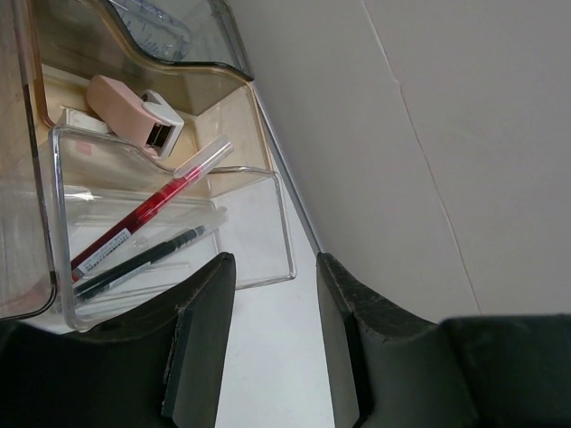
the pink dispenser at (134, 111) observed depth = 8 inches
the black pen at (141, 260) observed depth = 8 inches
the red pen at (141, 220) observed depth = 7 inches
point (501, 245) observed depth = 16 inches
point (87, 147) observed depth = 7 inches
